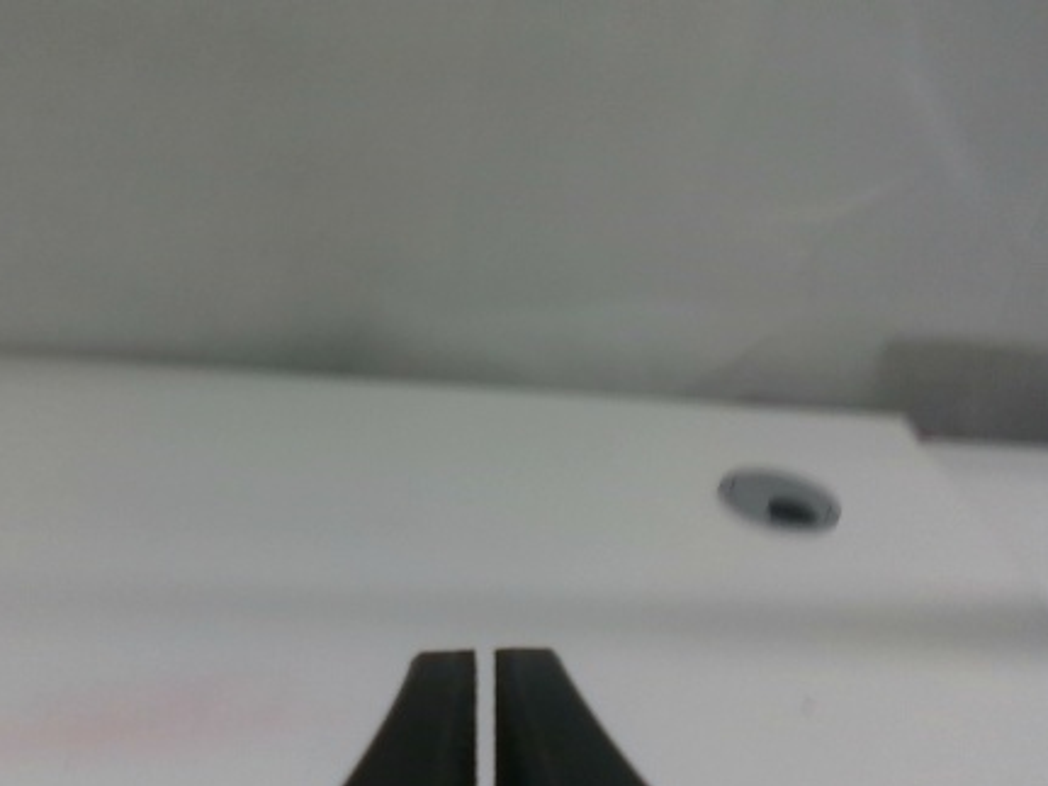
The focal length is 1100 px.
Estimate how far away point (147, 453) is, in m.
0.508
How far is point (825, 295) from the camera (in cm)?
63.0
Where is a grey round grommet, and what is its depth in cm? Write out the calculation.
Pixel: (784, 502)
Edge pixels: (721, 489), (838, 512)
Apparent size = sqrt((838 - 721)^2 + (512 - 489)^2) = 119 px
Real size ≈ 5.6 cm
Depth = focal length * real size / apparent size = 1100 * 5.6 / 119 = 51.8 cm
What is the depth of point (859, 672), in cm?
41.8
